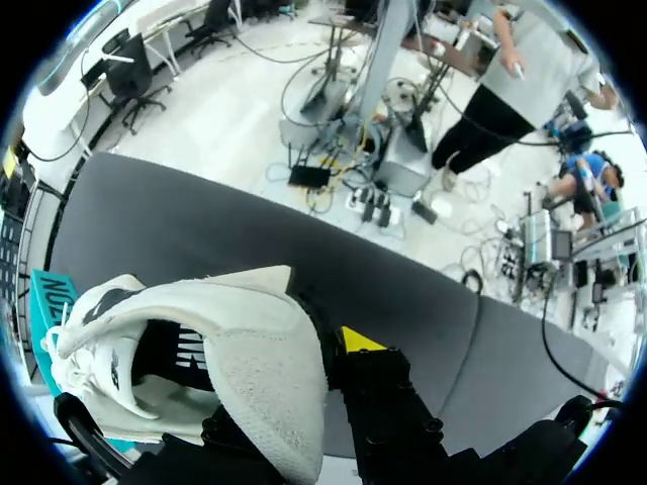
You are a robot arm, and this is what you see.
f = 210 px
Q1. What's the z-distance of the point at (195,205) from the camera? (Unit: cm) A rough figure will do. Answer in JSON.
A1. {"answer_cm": 31}

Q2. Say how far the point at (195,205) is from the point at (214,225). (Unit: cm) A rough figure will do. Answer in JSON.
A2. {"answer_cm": 6}

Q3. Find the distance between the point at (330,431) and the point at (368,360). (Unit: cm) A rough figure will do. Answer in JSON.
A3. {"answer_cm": 29}

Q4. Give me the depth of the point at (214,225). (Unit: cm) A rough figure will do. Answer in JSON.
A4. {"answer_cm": 31}

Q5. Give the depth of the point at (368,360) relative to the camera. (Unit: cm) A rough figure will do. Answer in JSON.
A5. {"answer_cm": 9}

